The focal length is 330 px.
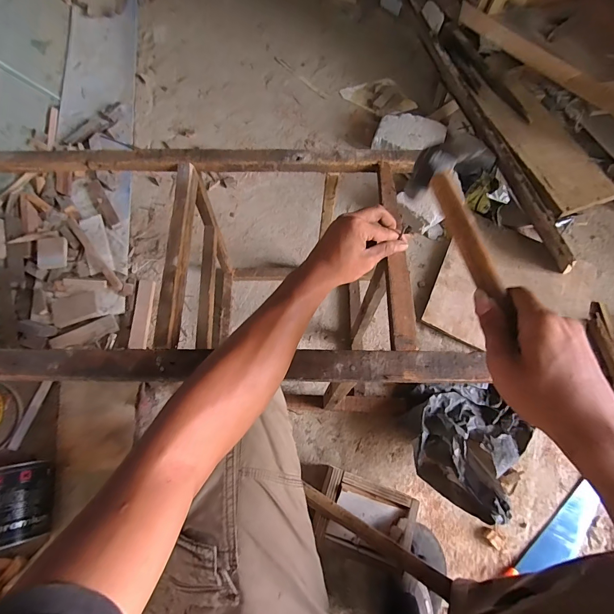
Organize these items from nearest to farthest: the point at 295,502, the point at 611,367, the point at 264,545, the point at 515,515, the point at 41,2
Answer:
1. the point at 264,545
2. the point at 295,502
3. the point at 515,515
4. the point at 611,367
5. the point at 41,2

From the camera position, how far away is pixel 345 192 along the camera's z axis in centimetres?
98.2

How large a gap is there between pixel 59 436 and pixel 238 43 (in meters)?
1.350

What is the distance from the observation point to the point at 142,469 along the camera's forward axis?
0.831 ft

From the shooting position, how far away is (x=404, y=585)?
0.588 meters

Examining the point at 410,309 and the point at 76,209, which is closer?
the point at 410,309

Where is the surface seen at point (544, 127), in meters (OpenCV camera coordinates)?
(0.708, -0.536, 1.000)

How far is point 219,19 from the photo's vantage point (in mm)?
1262

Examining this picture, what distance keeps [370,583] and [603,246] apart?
1037mm

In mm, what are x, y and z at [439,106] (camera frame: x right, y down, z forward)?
(442, -667, 1114)

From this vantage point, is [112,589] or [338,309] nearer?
[112,589]

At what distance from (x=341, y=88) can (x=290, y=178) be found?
0.422m

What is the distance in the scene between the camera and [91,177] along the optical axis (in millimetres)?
934

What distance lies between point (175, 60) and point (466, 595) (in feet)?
5.255

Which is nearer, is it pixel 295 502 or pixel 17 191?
pixel 295 502

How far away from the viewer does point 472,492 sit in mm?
544

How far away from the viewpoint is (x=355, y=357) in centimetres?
38.1

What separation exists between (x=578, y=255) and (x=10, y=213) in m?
1.477

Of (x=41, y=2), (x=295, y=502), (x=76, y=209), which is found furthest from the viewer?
(x=41, y=2)

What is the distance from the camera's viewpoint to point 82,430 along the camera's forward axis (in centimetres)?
69.0

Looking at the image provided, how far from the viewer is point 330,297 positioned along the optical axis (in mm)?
836

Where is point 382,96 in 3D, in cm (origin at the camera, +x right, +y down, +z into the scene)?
(25.1, -69.6, 110.9)

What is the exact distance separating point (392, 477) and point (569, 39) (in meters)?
1.552
